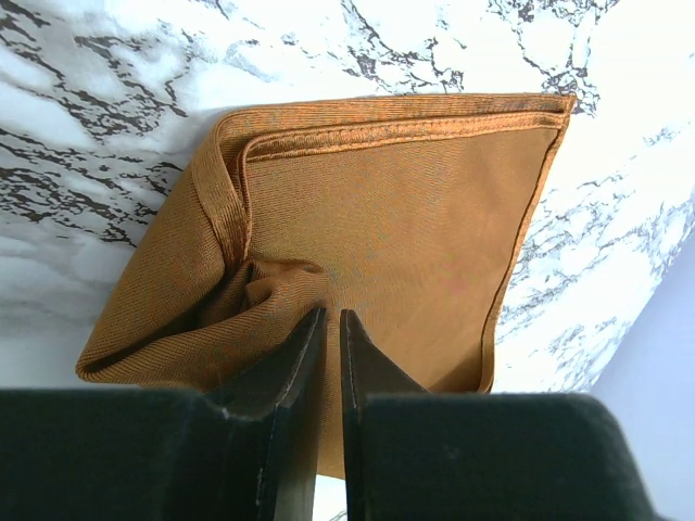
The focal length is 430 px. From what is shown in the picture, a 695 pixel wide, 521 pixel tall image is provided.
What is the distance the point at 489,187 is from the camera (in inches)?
7.47

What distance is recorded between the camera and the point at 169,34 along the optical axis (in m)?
0.085

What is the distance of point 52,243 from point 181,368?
0.045 metres

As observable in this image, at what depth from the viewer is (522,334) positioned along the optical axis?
331 mm

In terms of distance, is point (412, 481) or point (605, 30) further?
point (605, 30)

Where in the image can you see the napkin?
[413,207]

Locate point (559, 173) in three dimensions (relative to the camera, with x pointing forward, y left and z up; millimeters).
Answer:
(234, -116, 51)

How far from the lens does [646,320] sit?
68.7cm

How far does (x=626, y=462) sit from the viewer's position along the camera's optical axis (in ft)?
0.098

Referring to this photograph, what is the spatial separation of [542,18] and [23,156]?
6.79 inches

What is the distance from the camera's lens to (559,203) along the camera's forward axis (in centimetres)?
25.4

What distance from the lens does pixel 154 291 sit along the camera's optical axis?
0.343ft

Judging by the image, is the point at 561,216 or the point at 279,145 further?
the point at 561,216

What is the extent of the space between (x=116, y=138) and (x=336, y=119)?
0.058m

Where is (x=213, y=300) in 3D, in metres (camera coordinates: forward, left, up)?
(0.120, 0.039, -0.010)

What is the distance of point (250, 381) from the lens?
0.085 meters

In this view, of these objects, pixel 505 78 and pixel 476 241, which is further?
pixel 476 241

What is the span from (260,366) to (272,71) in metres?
0.070
